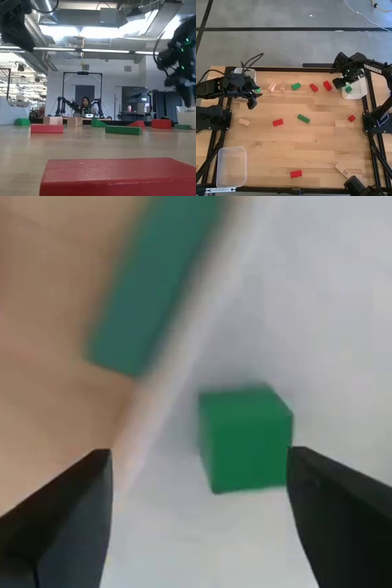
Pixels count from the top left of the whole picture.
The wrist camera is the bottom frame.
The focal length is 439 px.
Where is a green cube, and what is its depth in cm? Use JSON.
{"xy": [246, 435], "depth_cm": 16.1}
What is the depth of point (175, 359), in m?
0.177
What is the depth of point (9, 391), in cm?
18.0
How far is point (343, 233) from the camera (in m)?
0.163
